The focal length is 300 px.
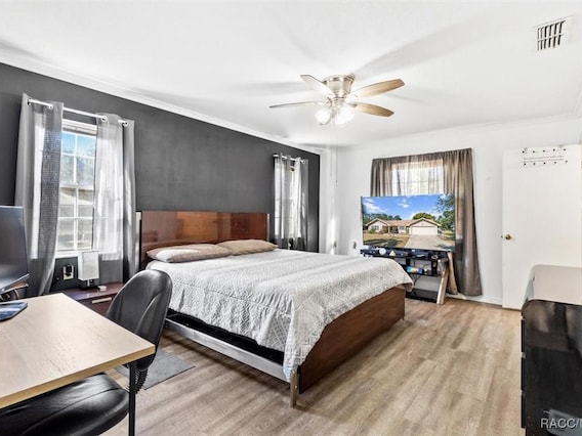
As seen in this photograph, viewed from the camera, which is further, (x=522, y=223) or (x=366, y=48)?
(x=522, y=223)

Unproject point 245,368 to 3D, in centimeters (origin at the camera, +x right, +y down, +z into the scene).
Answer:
(-38, 125, 250)

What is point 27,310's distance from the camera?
1.45 meters

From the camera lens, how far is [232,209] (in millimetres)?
4576

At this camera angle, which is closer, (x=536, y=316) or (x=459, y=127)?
(x=536, y=316)

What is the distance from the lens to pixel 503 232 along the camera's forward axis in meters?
4.20

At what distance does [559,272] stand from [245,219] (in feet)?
11.8

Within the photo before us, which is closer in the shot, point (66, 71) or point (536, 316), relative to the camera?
point (536, 316)

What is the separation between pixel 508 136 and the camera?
4381 mm

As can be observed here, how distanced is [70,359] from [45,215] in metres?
2.32

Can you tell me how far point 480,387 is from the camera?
2257 mm

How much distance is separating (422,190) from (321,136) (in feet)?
6.31

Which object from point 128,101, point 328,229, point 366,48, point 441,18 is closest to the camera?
point 441,18

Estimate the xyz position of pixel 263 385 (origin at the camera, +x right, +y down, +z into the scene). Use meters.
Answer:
(-0.20, 1.26, 2.27)

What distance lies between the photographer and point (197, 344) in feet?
9.70

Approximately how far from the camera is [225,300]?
236cm

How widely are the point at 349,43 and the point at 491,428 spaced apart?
2.77 metres

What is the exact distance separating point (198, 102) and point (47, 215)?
199cm

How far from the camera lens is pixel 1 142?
2.56m

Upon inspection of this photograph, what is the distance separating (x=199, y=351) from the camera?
2795 millimetres

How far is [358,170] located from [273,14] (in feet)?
13.7

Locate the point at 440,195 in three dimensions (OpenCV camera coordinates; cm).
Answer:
(222, -33, 452)

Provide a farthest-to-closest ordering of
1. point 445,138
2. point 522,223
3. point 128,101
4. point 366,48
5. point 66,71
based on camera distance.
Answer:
point 445,138
point 522,223
point 128,101
point 66,71
point 366,48
